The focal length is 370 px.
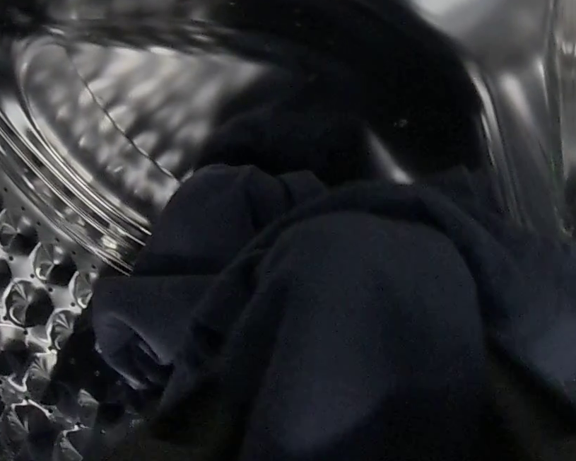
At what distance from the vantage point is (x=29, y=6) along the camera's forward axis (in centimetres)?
13.7

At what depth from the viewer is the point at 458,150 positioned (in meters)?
0.15

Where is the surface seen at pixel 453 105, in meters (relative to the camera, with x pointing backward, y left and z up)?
(-0.135, -0.068, 0.050)

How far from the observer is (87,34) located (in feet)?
0.48

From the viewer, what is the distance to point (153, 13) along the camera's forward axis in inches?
5.33

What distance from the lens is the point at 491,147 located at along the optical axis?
5.79 inches

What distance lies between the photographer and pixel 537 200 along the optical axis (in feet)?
0.56

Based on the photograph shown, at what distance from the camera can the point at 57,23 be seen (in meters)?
0.14

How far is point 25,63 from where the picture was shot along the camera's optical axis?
0.515 ft

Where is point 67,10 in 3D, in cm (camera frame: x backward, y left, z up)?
(-13.7, 10.5, 9.1)

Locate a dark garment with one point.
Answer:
(362, 378)
